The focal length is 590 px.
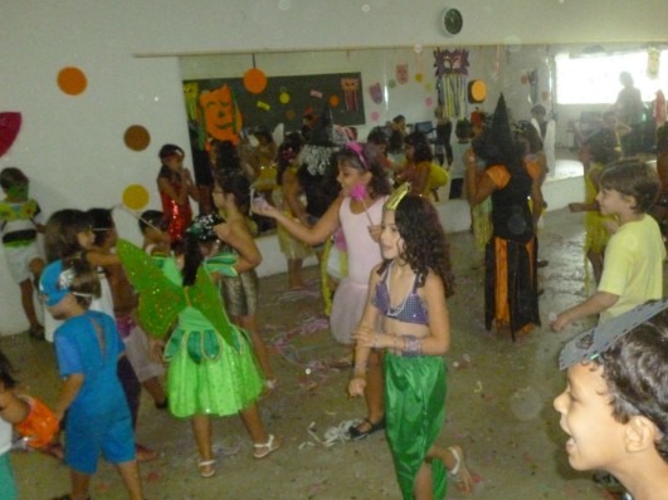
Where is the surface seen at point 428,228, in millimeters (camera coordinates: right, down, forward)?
(358, -83, 2237)

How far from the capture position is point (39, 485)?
10.9 ft

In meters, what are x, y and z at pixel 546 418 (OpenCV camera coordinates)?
(1.26, 1.01, 3.47)

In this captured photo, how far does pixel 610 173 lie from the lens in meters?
2.63

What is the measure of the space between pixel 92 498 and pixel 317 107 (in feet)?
16.9

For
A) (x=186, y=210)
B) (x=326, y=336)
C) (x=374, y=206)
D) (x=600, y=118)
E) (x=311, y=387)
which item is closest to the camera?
(x=374, y=206)

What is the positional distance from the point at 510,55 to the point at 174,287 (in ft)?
23.8

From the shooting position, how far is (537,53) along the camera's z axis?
8833 mm

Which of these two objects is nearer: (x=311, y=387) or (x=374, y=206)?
(x=374, y=206)

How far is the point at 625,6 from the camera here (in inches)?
380

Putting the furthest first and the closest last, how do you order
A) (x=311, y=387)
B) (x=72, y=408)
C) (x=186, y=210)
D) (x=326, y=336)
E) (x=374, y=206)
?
1. (x=186, y=210)
2. (x=326, y=336)
3. (x=311, y=387)
4. (x=374, y=206)
5. (x=72, y=408)

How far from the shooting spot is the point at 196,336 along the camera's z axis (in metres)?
2.91

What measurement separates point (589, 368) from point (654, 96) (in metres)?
10.9

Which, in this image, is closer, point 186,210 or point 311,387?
point 311,387

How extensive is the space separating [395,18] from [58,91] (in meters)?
4.01

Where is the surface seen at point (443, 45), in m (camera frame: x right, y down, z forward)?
(1.46, -2.73, 7.88)

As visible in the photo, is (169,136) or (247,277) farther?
(169,136)

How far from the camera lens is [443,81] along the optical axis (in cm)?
810

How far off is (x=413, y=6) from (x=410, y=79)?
889mm

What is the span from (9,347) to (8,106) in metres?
2.20

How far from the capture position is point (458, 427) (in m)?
3.47

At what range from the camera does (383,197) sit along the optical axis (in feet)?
11.1

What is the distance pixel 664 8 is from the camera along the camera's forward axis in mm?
10155
